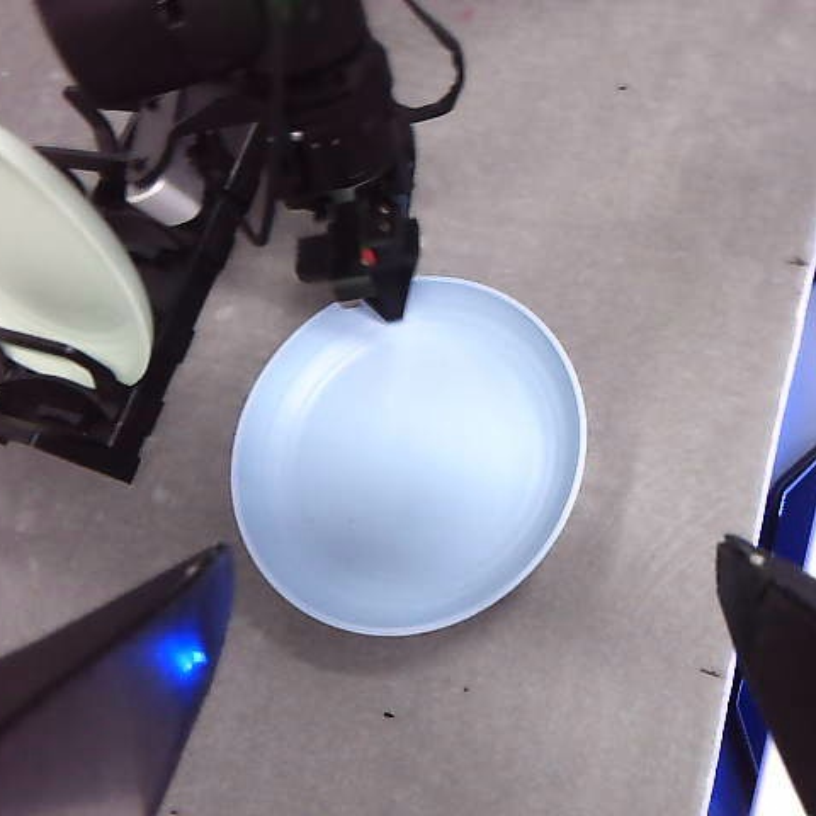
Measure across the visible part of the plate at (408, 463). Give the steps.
Actual size ≈ 20.1 cm
Edge pixels: (235, 513), (584, 404)
Size in pixels = √((584 - 235)² + (513 - 404)²) = 366 px
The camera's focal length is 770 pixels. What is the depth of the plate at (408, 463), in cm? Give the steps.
Distance from the camera = focal length · actual size / size in pixels = 770 · 20.1 / 366 = 42.3 cm
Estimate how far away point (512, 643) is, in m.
0.388
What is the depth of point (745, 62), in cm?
46.4
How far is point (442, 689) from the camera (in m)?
0.389
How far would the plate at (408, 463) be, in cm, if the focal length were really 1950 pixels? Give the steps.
Distance from the camera = focal length · actual size / size in pixels = 1950 · 20.1 / 366 = 107.1 cm
